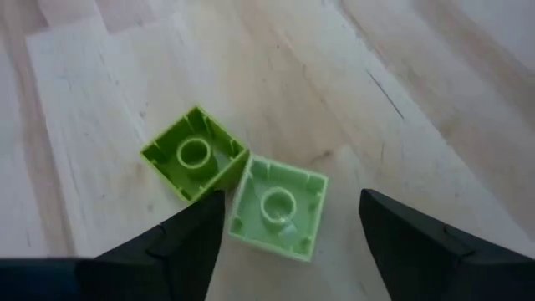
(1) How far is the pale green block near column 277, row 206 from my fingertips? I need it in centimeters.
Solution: Looks like 1.3 centimeters.
